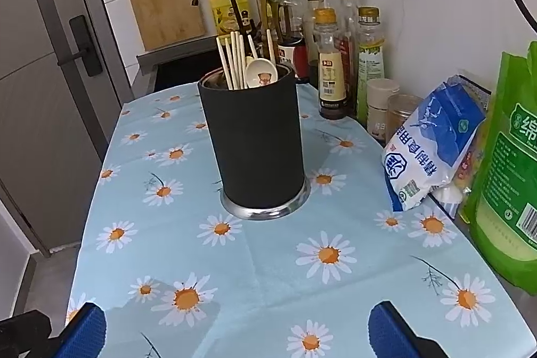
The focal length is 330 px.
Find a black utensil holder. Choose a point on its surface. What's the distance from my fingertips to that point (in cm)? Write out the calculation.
Where the fingertips would meet: pixel (237, 306), depth ≈ 12.9 cm
Black utensil holder: pixel (254, 125), depth ≈ 32.5 cm
Forward = object depth - fingertip depth = 32.5 - 12.9 = 19.6 cm
Right of the fingertips ≈ 1.9 cm
Down from the fingertips ≈ -12.8 cm
Distance = √(forward² + right² + down²) = √(19.6² + 1.9² + (-12.8)²) = 23.5 cm
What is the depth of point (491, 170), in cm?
26.3
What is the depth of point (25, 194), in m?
1.52
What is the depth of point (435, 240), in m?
0.32
